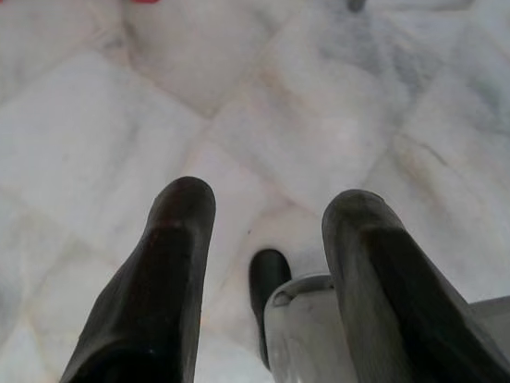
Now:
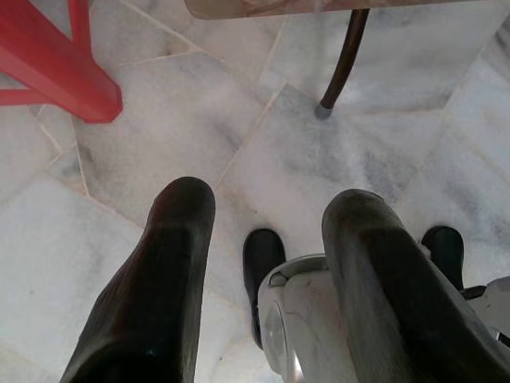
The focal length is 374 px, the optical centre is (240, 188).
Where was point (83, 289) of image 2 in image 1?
[117, 156]
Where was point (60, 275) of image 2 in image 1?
[95, 141]
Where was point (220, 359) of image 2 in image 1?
[250, 231]
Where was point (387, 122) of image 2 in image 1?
[415, 19]
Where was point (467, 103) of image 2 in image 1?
[490, 6]
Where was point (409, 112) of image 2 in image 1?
[436, 11]
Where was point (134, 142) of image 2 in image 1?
[176, 22]
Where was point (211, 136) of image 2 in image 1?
[250, 20]
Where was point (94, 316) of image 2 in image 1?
on the gripper
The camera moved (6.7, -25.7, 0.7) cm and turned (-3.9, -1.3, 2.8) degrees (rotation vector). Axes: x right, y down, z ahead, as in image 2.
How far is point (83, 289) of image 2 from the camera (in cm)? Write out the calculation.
Same point in image 1: (117, 156)
Lens distortion: small
Corrected for the turn = (117, 156) rotated by (3.9, 1.3, -2.8) degrees = (123, 136)
Disparity in y = 136 - 289 = -153 px
Pixels from centre = 136 - 188 = -52 px
Depth = (focal length × move down - pixels from centre × move ahead) / disparity = (374 × (-25.7) - (-52) × 0.7) / (-153) = (-9611.8 - (-36.4)) / (-153) = -9575.4 / (-153) = 62.6 cm
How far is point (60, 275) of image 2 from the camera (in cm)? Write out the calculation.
Same point in image 1: (95, 141)
Lens distortion: small
Corrected for the turn = (95, 141) rotated by (3.9, 1.3, -2.8) degrees = (101, 122)
Disparity in y = 122 - 275 = -153 px
Pixels from centre = 122 - 188 = -66 px
Depth = (focal length × move down - pixels from centre × move ahead) / disparity = (374 × (-25.7) - (-66) × 0.7) / (-153) = (-9611.8 - (-46.2)) / (-153) = -9565.6 / (-153) = 62.5 cm
